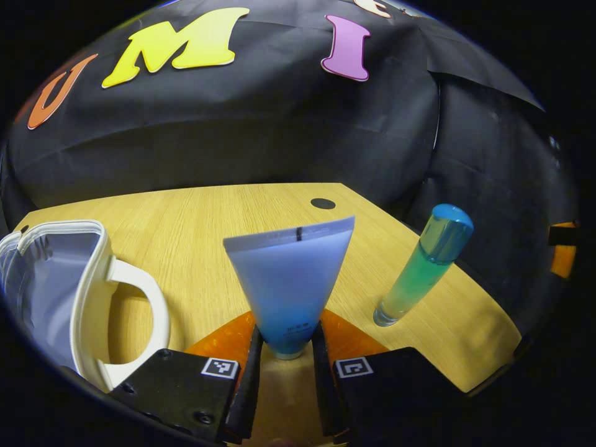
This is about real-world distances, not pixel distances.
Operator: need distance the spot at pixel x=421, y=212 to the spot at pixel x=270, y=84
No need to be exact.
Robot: 72 cm
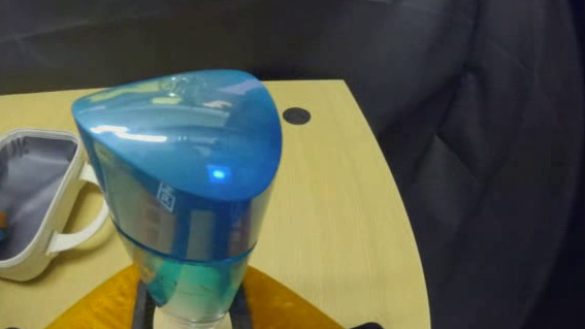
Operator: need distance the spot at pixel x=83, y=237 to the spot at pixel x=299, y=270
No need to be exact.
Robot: 28 cm
